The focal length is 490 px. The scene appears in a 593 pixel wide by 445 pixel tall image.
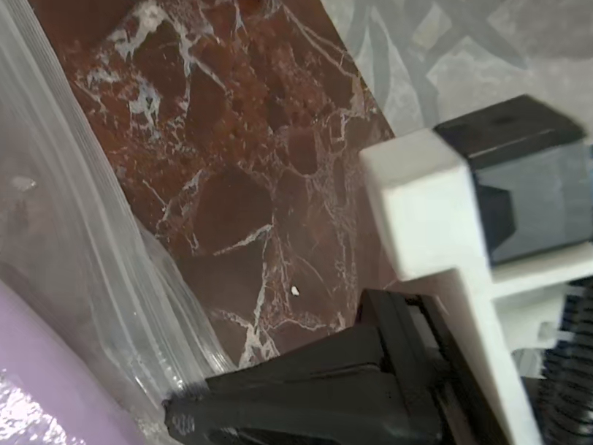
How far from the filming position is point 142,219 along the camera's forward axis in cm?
27.2

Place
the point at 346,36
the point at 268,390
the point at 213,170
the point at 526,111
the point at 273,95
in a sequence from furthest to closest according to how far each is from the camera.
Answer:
the point at 346,36
the point at 273,95
the point at 213,170
the point at 268,390
the point at 526,111

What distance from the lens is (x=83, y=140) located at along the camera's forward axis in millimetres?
252

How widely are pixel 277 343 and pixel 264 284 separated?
0.037 metres

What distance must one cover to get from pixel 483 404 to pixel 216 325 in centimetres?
16.5

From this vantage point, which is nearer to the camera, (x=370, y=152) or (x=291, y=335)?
(x=370, y=152)

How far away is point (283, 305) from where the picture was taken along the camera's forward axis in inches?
13.57

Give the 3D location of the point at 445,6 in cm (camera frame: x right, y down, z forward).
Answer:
(11.8, -17.1, 47.0)

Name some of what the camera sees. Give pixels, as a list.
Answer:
- zip strip (47,105)

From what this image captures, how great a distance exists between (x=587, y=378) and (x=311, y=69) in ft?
1.021

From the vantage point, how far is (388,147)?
14.7 cm

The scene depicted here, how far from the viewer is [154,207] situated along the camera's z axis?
279 millimetres

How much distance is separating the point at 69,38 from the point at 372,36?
1.062 feet

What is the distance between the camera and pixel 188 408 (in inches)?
6.71

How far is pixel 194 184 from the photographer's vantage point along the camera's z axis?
0.305 meters

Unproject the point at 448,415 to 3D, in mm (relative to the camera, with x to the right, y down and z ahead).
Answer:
(45, 57, 171)

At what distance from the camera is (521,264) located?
0.144 meters

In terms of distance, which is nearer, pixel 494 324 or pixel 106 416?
pixel 494 324
